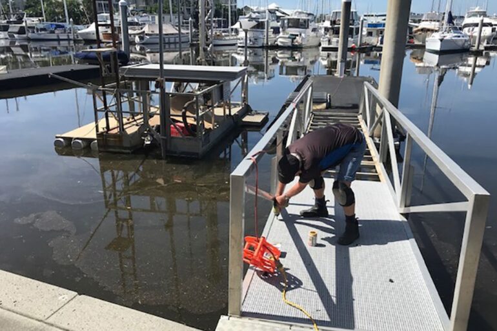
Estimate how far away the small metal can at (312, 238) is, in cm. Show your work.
Endpoints: (313, 230), (312, 246)
Real size ≈ 15.7 cm
Apparent size = √((313 − 312)² + (246 − 230)²) = 16 px
Focal length ≈ 430 px
Depth = focal length × real size / apparent size = 430 × 15.7 / 16 = 421.9 cm
